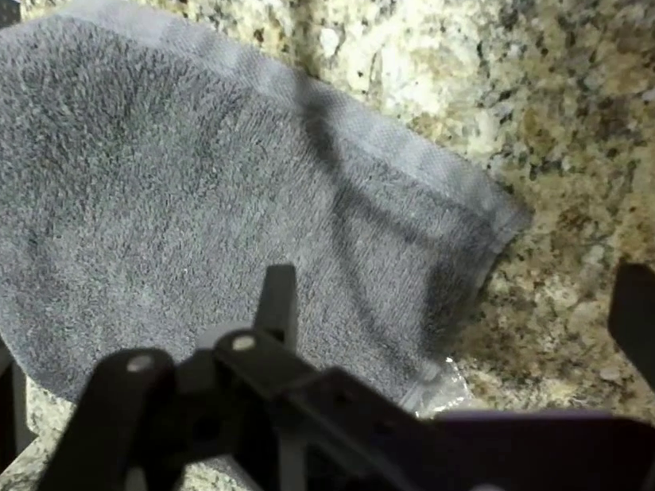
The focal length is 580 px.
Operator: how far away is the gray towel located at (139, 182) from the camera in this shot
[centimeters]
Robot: 33.2 cm
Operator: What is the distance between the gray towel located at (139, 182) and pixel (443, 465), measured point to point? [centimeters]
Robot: 29.2 cm
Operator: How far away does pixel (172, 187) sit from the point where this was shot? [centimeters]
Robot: 32.7 cm
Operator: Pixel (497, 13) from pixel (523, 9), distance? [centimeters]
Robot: 1.1 cm
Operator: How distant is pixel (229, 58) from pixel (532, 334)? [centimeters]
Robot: 21.9 cm
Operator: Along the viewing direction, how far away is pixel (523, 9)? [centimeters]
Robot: 24.5 cm
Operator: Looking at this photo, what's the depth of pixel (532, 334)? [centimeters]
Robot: 32.3 cm
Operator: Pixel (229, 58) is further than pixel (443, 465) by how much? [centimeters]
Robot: 20.9 cm
